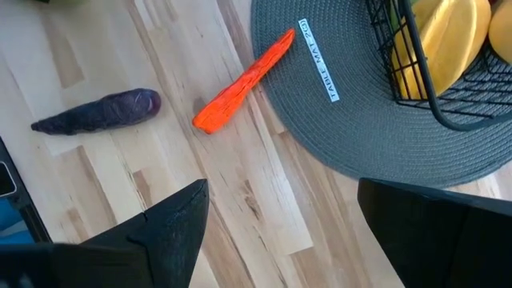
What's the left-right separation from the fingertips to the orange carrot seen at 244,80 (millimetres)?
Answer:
left: 29mm
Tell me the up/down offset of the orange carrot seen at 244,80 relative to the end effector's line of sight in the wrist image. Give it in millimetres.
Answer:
up: 22mm
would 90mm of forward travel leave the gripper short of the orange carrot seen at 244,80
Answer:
yes
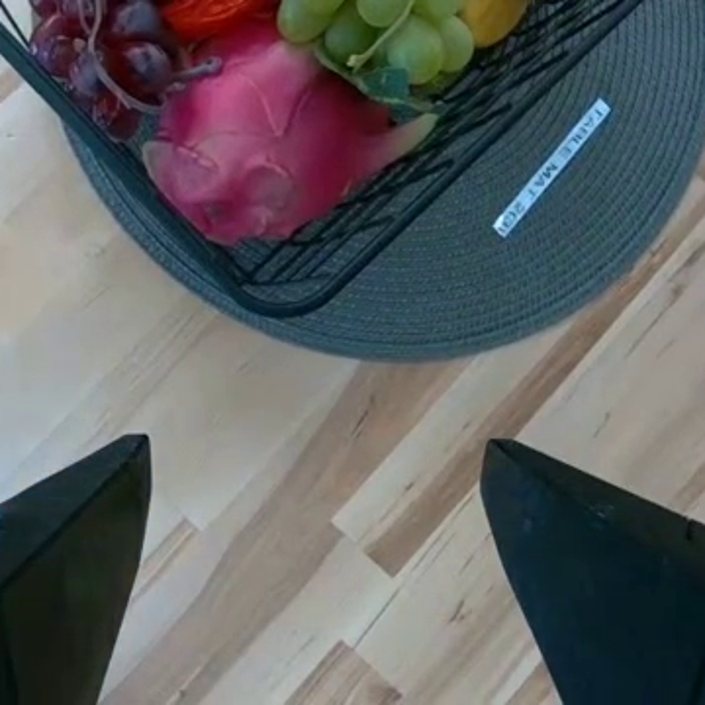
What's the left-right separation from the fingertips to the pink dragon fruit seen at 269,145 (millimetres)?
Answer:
left: 12mm
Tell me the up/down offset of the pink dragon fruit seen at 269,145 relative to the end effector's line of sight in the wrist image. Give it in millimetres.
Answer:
up: 49mm
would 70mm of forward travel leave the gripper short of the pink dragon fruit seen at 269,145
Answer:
yes
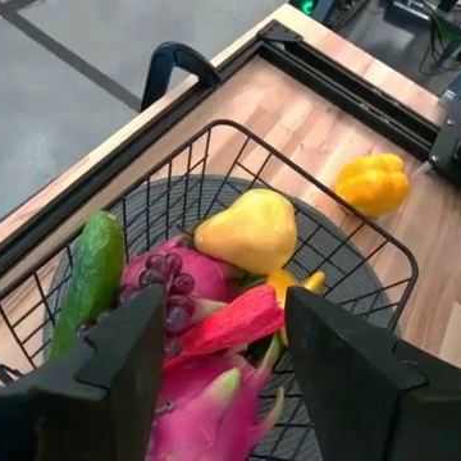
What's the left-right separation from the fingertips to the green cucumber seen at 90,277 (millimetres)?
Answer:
left: 83mm
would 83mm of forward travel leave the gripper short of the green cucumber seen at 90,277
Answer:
yes
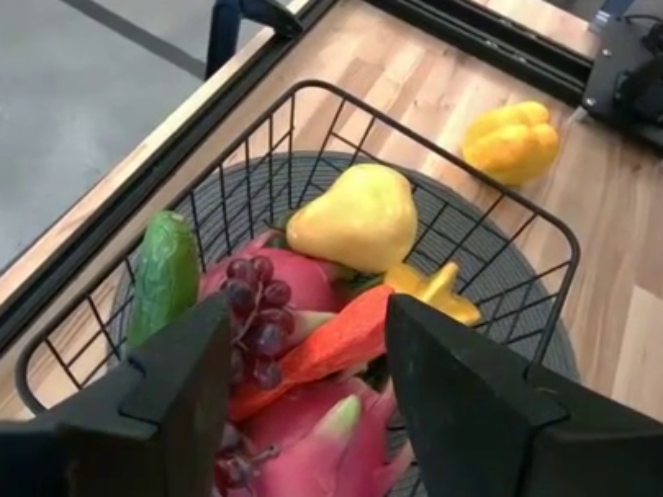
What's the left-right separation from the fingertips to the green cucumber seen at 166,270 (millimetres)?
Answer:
left: 67mm
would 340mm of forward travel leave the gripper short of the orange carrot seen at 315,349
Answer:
no
